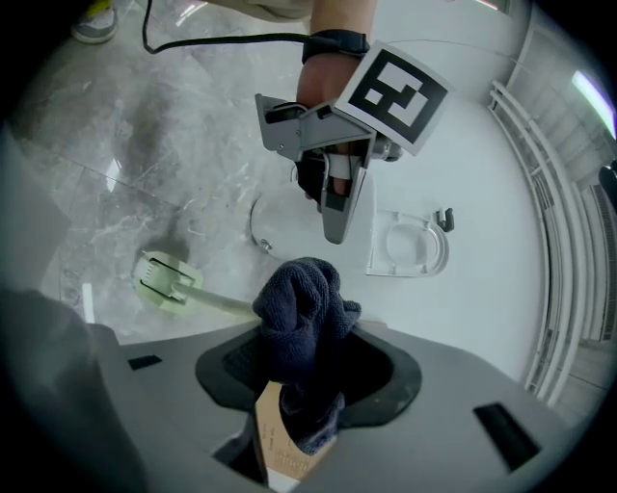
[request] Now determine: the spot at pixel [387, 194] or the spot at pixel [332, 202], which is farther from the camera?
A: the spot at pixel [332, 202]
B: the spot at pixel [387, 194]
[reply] B
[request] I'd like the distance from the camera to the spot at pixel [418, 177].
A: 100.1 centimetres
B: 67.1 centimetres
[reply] A
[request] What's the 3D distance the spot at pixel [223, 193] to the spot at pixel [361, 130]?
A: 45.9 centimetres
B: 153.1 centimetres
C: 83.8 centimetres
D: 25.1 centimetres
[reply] A
